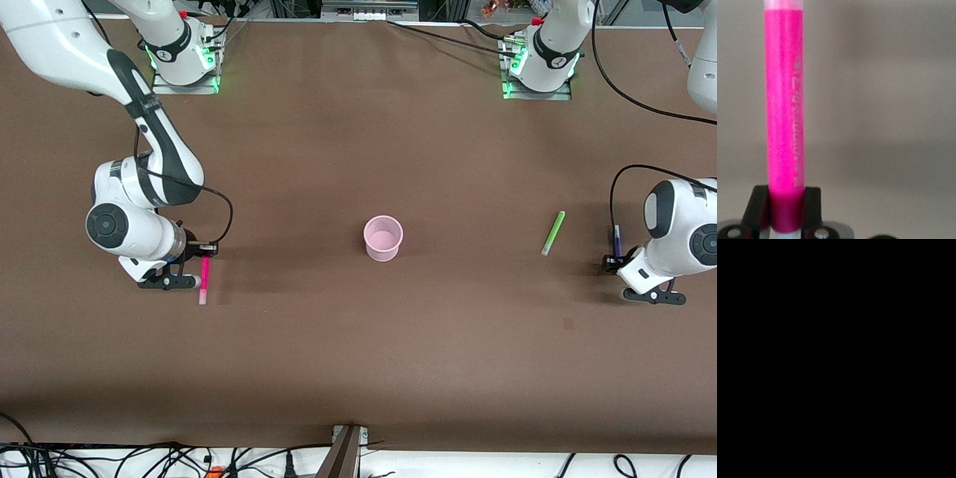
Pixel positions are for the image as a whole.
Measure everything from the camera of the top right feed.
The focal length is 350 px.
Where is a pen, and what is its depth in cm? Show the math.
Location: (783, 89)
Opposite edges: (765, 73), (803, 72)
Apparent span = sqrt((803 - 765)**2 + (73 - 72)**2) = 38 px
Actual span ~ 1.5 cm
Depth = focal length * actual span / apparent span = 350 * 1.5 / 38 = 13.8 cm
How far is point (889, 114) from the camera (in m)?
0.203
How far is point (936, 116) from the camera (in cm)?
20.2
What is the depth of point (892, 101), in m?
0.201
